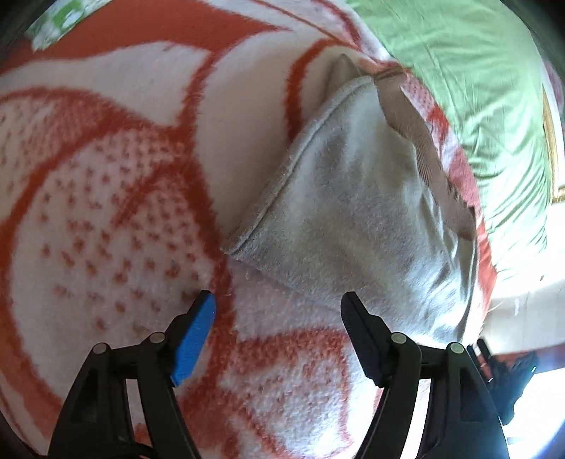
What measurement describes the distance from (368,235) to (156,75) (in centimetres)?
19.7

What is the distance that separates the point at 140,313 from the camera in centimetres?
8.2

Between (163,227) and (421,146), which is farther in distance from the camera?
(421,146)

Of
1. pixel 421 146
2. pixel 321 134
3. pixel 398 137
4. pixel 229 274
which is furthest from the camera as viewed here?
pixel 421 146

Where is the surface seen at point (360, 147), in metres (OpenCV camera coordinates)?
(0.069, -0.076, 0.166)

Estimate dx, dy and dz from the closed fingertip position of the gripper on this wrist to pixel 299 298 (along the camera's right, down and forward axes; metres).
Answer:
(0.015, 0.007, 0.014)

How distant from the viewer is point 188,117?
0.110 metres

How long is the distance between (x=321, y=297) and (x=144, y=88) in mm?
185

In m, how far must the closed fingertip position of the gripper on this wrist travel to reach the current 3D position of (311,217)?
0.054

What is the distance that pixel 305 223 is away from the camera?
5.51 inches

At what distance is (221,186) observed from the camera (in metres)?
0.118

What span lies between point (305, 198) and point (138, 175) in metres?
0.101

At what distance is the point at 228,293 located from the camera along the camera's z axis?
0.118m

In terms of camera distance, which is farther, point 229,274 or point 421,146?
point 421,146

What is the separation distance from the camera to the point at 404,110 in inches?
8.94

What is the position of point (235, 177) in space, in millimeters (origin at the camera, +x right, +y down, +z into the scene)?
(-25, -35, 123)

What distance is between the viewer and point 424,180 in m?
0.255

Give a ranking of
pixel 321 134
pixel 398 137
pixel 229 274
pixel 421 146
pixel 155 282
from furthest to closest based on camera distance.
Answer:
pixel 421 146 > pixel 398 137 > pixel 321 134 > pixel 229 274 > pixel 155 282

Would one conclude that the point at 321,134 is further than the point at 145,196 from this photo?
Yes

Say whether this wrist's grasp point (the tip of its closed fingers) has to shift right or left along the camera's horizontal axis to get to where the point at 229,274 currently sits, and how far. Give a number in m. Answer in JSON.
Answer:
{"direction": "left", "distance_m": 0.027}

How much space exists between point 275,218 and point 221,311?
0.201ft

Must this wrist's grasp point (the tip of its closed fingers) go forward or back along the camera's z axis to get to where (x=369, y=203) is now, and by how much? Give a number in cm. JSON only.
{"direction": "forward", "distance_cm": 3.2}

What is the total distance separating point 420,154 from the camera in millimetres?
245

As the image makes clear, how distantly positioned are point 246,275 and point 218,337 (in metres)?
0.040

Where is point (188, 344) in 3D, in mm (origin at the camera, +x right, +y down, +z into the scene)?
(-36, 43, 74)

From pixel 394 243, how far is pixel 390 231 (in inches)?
0.47

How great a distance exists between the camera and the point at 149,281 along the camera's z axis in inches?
3.46
